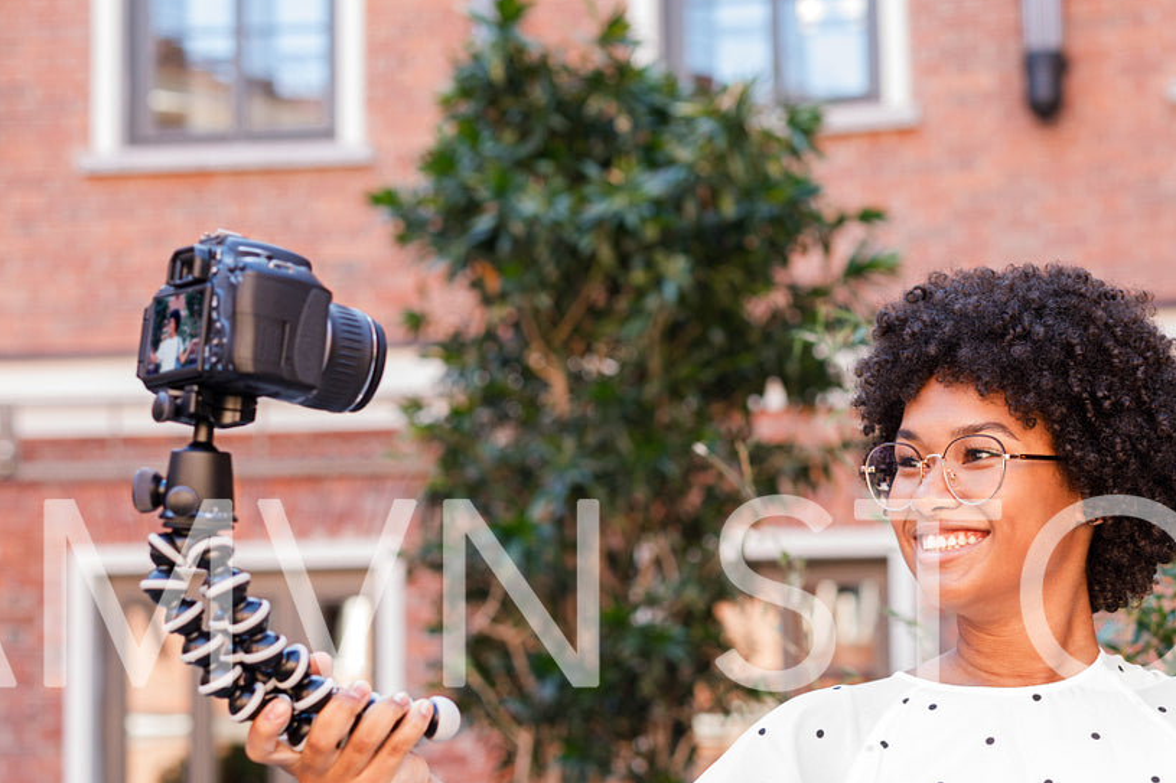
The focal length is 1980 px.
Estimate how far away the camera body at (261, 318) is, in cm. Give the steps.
Endpoints: (140, 337), (386, 337)
Actual size ~ 17.4 cm
Apparent size = 386 - 140 = 246 px
Depth = focal length * actual size / apparent size = 1980 * 17.4 / 246 = 140.0 cm
